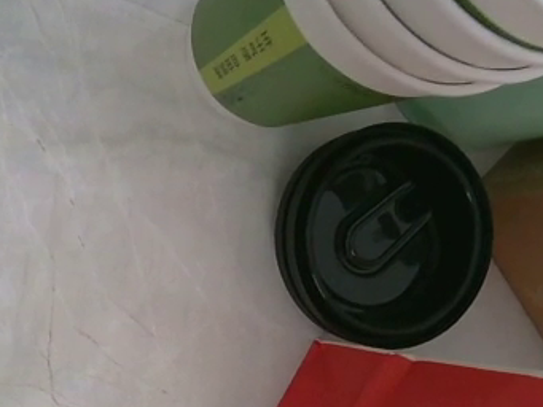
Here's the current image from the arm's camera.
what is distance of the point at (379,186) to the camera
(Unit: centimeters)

26.9 centimeters

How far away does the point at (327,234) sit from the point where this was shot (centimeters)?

26.5 centimeters

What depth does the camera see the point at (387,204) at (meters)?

0.273 meters

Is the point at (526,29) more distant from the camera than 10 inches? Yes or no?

No

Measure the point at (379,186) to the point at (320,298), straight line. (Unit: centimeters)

5.5 centimeters

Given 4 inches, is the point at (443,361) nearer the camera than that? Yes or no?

No

